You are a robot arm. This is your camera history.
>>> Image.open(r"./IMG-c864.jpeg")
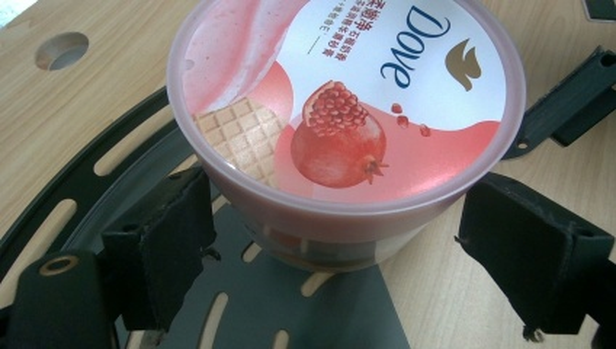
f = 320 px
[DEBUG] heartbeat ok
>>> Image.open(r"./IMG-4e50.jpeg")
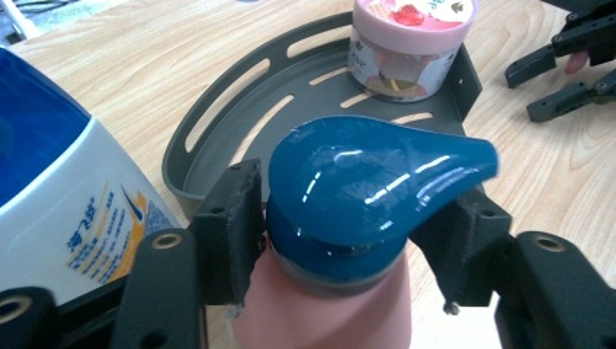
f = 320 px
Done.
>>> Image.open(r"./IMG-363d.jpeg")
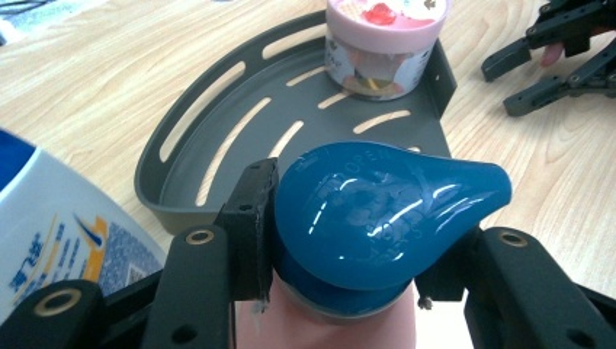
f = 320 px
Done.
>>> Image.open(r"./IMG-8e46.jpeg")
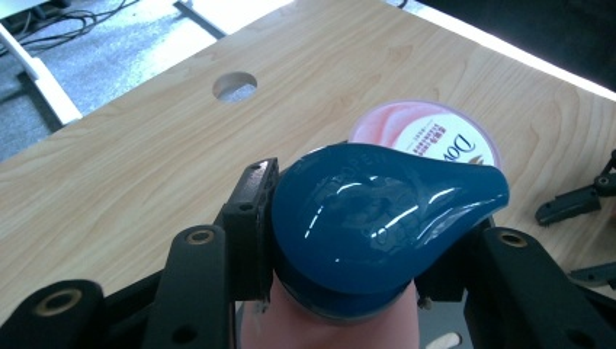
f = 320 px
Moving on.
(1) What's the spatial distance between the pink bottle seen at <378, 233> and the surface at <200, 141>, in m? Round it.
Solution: Between the pink bottle seen at <378, 233> and the surface at <200, 141>, the distance is 0.27 metres.
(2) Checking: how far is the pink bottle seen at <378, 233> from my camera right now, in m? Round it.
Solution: The pink bottle seen at <378, 233> appears at a camera distance of 0.07 metres.
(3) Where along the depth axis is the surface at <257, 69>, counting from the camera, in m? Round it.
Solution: The camera depth at the surface at <257, 69> is 0.37 metres.
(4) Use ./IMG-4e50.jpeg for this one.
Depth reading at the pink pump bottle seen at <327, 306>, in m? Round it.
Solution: As far as I can tell, the pink pump bottle seen at <327, 306> is 0.09 metres from the camera.
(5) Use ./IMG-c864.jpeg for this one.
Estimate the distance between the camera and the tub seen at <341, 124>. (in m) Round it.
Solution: Relative to the camera, the tub seen at <341, 124> sits at a depth of 0.07 metres.
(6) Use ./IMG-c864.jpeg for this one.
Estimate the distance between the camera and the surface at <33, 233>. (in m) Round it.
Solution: The surface at <33, 233> lies at roughly 0.19 metres from the camera.
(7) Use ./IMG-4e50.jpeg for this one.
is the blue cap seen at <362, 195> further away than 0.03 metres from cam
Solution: yes
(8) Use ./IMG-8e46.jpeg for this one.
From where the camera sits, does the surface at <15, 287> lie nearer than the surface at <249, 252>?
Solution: no
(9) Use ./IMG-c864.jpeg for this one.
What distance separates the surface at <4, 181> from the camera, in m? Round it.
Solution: In camera coordinates, the surface at <4, 181> has a depth of 0.23 metres.
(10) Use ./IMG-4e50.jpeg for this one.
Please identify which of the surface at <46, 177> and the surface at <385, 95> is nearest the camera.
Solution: Out of the surface at <46, 177> and the surface at <385, 95>, closest to the camera is the surface at <46, 177>.
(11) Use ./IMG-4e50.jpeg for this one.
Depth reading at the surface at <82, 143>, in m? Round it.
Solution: The image puts the surface at <82, 143> at a depth of 0.08 metres.
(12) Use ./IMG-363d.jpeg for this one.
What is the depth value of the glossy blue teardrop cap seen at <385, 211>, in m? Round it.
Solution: The z-distance from the camera to the glossy blue teardrop cap seen at <385, 211> is 0.07 metres.
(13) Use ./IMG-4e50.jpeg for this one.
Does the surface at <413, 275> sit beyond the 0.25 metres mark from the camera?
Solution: no
